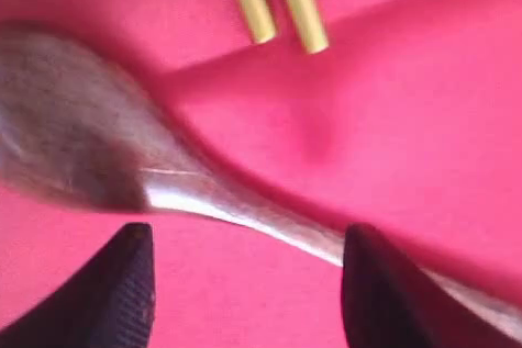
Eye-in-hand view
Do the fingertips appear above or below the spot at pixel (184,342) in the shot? above
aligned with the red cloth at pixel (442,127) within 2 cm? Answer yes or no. no
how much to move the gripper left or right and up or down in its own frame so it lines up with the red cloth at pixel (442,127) right 5.0 cm / up 2.1 cm
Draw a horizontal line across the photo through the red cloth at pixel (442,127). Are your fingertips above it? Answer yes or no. no
